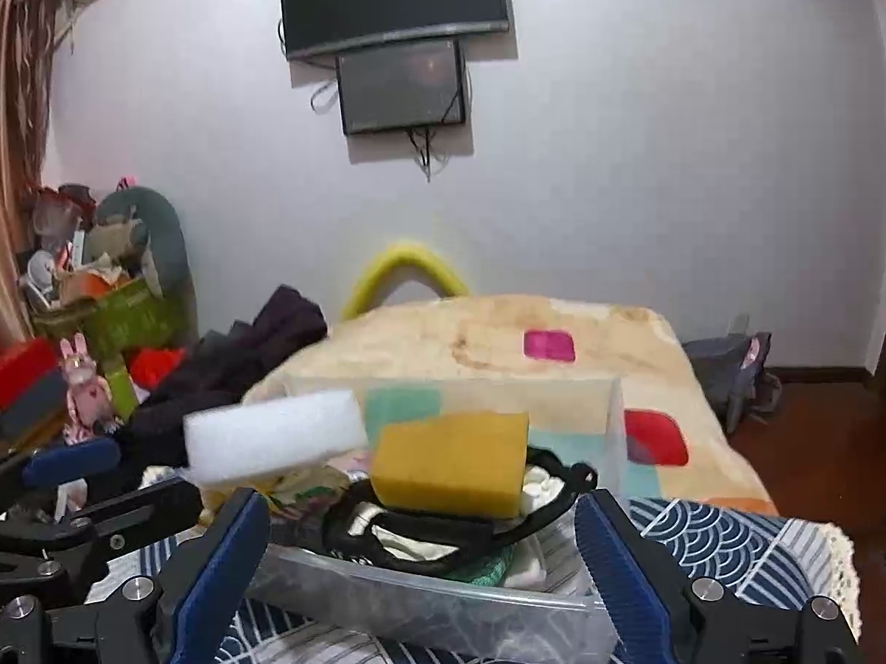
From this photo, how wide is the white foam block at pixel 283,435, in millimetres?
About 31 millimetres.
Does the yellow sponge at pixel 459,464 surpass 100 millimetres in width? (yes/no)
No.
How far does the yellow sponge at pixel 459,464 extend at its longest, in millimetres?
About 67 millimetres.
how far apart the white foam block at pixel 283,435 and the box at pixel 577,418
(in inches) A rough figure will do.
About 7 inches.
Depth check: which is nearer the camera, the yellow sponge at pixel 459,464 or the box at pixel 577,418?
The yellow sponge.
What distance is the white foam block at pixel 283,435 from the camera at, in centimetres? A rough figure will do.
About 19 centimetres.
